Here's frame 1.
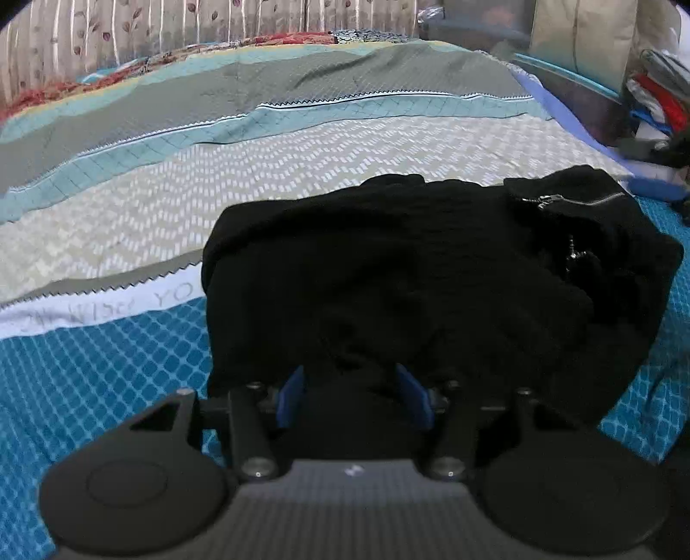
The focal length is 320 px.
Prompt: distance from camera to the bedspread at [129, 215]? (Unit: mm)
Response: 278

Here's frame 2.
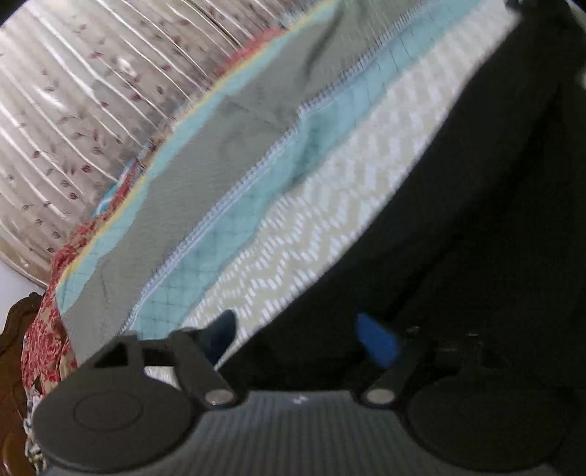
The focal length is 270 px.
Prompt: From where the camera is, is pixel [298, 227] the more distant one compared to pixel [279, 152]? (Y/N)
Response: N

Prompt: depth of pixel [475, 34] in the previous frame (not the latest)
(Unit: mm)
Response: 794

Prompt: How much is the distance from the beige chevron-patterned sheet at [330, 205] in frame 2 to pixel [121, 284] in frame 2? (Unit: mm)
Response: 388

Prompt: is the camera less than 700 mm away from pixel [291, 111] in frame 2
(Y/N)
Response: Y

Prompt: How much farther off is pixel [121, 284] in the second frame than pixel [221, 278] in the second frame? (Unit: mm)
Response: 118

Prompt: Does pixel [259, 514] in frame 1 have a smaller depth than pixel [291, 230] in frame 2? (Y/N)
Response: Y

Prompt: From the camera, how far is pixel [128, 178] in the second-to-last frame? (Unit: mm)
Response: 350

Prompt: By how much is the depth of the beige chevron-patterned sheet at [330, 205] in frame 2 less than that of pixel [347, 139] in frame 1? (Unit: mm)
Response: 168

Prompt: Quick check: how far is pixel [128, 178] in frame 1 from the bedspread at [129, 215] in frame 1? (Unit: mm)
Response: 133

